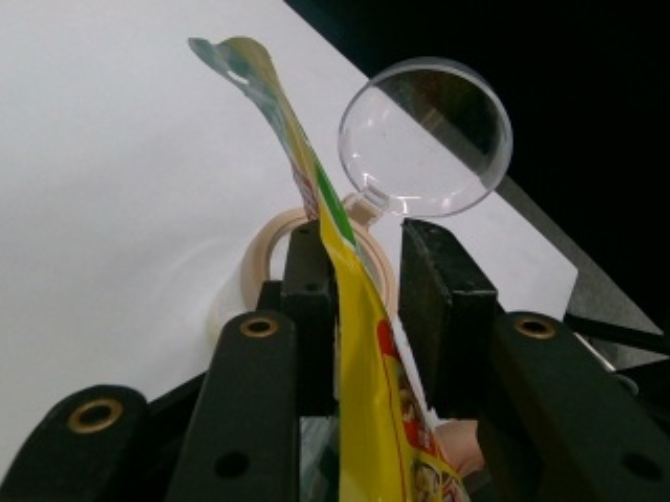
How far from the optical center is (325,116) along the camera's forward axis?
1.338 ft

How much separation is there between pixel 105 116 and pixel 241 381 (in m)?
0.313

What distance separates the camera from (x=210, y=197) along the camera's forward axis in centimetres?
32.2

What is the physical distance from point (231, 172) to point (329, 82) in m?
0.154

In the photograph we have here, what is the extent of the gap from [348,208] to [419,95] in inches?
2.78

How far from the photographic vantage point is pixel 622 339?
1269 mm

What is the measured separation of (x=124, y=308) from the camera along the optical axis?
0.266 meters

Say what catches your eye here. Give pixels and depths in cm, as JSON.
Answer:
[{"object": "disc", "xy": [423, 134], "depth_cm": 22.0}, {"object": "bag", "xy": [354, 346], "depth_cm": 8.5}]

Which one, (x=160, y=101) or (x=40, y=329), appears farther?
(x=160, y=101)

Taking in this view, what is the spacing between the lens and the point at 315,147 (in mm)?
387

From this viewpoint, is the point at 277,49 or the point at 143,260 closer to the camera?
the point at 143,260

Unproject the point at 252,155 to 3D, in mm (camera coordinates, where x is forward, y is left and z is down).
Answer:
(354, 65, -74)

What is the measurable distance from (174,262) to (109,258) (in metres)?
0.038

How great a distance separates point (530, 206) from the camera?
1371 millimetres

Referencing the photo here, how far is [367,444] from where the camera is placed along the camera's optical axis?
0.251ft

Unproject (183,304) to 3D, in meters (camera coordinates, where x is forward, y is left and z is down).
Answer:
(0.282, 0.095, 0.033)

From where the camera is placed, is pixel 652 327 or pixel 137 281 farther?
pixel 652 327

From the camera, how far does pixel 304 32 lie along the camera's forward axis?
446 mm
